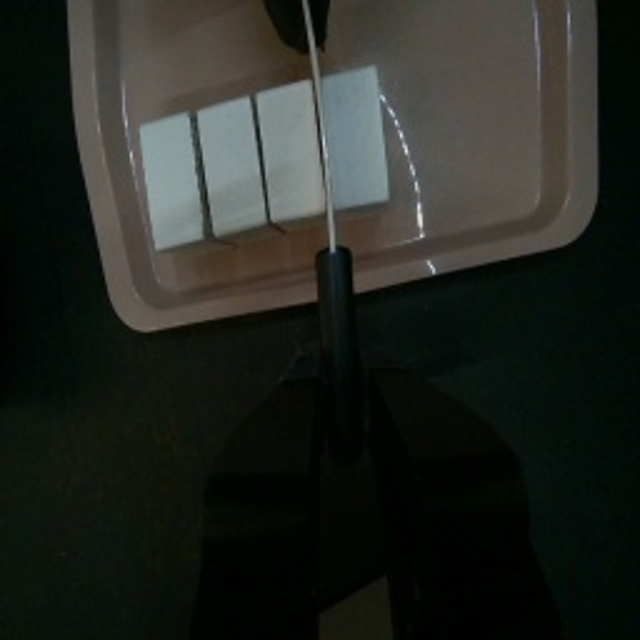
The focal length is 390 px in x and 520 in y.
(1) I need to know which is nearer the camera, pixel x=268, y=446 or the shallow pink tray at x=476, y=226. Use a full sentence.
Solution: Between the shallow pink tray at x=476, y=226 and pixel x=268, y=446, the nearer to the camera turns out to be pixel x=268, y=446.
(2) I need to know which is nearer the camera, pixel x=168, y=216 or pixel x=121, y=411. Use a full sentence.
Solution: Between pixel x=121, y=411 and pixel x=168, y=216, the nearer to the camera turns out to be pixel x=168, y=216.
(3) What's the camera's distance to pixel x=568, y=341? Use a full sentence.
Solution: Along the camera's viewing axis, pixel x=568, y=341 is 0.179 meters out.
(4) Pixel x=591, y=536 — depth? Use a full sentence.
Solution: As far as I can tell, pixel x=591, y=536 is 0.179 meters from the camera.
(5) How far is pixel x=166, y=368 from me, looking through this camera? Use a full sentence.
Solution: The range from the camera to pixel x=166, y=368 is 0.200 meters.
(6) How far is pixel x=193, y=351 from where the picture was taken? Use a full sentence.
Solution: As far as I can tell, pixel x=193, y=351 is 0.199 meters from the camera.
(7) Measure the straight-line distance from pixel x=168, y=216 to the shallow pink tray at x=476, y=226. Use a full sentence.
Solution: distance from pixel x=168, y=216 to the shallow pink tray at x=476, y=226 is roughly 0.135 meters
